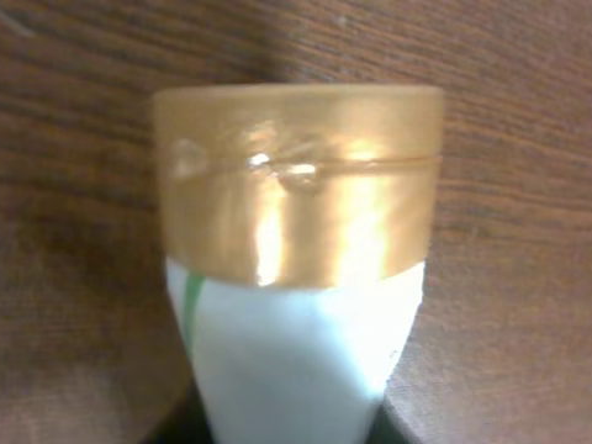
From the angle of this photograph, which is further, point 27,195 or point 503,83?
point 503,83

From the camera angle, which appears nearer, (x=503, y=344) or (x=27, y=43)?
(x=27, y=43)

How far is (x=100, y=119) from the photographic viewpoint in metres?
0.085

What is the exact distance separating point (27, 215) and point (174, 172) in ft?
0.105

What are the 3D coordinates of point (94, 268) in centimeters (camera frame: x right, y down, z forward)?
(-4.6, 1.1, 9.0)

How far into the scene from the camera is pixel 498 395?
16.1 centimetres

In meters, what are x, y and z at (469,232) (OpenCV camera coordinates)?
(0.059, 0.004, 0.139)

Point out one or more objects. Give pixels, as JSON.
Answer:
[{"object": "white packet", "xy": [297, 345]}, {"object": "gold band", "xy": [297, 185]}]

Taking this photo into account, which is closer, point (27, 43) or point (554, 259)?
point (27, 43)

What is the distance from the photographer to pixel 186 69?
0.299ft

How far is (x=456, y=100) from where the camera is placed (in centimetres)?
12.7

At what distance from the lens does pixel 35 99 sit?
7.9 centimetres

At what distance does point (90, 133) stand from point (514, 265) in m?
0.147

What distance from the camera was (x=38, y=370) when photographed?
8.8cm

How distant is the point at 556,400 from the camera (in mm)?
179

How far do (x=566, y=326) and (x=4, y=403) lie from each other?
200 millimetres

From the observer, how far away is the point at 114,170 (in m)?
0.088

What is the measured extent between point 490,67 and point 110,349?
139 mm
